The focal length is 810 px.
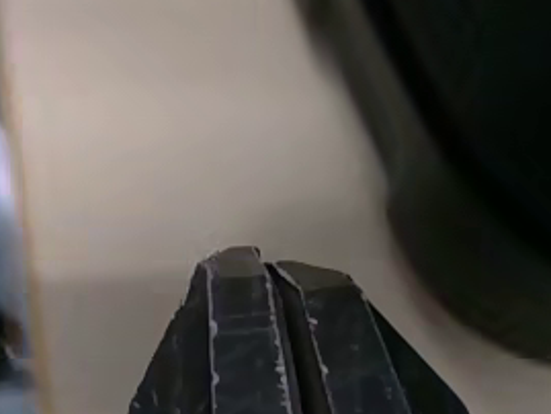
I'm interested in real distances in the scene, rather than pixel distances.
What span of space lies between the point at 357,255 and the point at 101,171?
0.128ft

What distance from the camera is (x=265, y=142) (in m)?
0.122

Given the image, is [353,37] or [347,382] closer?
[347,382]

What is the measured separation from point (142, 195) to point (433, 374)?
0.190 feet

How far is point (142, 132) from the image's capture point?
4.80 inches

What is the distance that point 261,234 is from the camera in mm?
112

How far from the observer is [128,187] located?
0.117m

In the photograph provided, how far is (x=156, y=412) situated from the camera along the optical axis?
69mm

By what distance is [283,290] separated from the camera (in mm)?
90

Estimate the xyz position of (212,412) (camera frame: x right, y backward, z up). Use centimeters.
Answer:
(-0.5, -6.5, -1.7)

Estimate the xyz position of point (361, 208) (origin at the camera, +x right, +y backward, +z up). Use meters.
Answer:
(0.012, -0.116, 0.000)

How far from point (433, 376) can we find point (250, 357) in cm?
1.6

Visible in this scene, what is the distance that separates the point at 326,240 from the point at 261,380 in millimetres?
46

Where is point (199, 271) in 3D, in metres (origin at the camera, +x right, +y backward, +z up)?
(-0.009, -0.097, -0.008)

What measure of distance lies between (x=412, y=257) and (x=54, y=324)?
0.049 meters

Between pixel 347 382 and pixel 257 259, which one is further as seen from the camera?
pixel 257 259

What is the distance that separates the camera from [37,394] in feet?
0.315

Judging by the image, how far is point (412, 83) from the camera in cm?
10.8

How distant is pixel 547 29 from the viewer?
8.6 cm
